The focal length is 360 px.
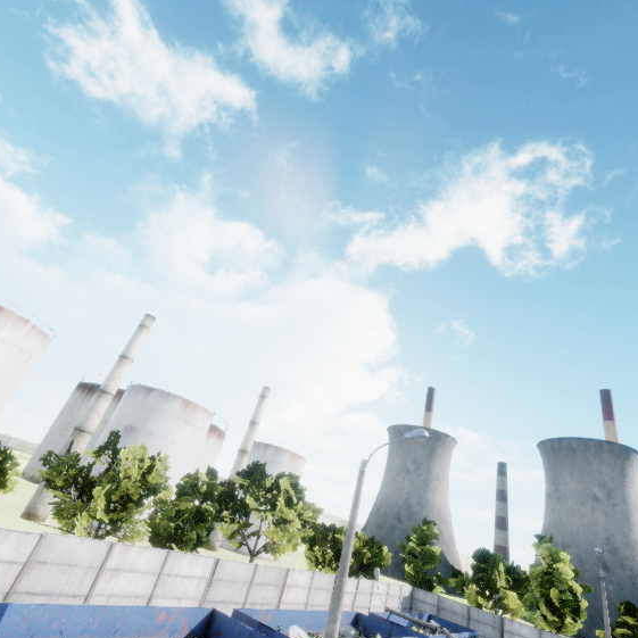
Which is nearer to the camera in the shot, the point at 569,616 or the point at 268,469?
the point at 569,616

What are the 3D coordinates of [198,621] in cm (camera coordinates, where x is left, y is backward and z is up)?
(504, -1557, -1284)

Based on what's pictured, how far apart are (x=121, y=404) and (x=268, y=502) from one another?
116ft

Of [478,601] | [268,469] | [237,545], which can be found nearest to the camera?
[237,545]

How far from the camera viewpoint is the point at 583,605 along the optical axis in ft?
107

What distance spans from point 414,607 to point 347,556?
32411 millimetres

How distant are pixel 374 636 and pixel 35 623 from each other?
2015 centimetres

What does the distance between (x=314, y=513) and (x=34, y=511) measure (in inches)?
1227

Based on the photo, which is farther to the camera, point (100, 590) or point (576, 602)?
point (576, 602)

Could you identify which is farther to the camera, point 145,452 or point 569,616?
point 569,616

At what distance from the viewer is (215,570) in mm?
19363

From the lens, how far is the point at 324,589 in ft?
85.9

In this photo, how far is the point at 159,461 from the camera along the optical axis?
1984cm

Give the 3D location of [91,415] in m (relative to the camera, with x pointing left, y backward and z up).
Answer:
(26.65, -43.90, -11.58)

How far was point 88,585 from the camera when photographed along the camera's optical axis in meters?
15.0

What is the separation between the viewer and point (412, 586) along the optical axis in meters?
36.8

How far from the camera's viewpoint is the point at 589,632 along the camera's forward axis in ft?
238

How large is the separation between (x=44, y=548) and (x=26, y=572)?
2.58 ft

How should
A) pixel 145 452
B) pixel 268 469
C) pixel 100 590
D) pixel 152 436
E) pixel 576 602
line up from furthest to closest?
pixel 268 469 → pixel 152 436 → pixel 576 602 → pixel 145 452 → pixel 100 590

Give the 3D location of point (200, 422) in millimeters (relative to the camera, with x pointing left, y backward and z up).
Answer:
(17035, -53571, -15282)

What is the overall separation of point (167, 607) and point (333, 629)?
734cm

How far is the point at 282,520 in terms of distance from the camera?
29.6 metres

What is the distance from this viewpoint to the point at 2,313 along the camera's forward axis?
37.3 m
